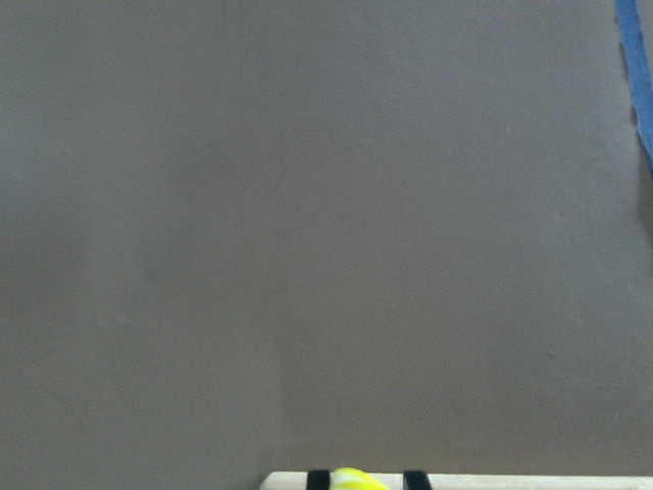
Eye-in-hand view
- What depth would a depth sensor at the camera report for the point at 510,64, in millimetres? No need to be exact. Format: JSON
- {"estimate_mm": 229}
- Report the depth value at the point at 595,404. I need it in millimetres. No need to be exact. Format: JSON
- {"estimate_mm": 201}
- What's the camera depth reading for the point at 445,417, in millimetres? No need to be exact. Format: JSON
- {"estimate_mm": 208}
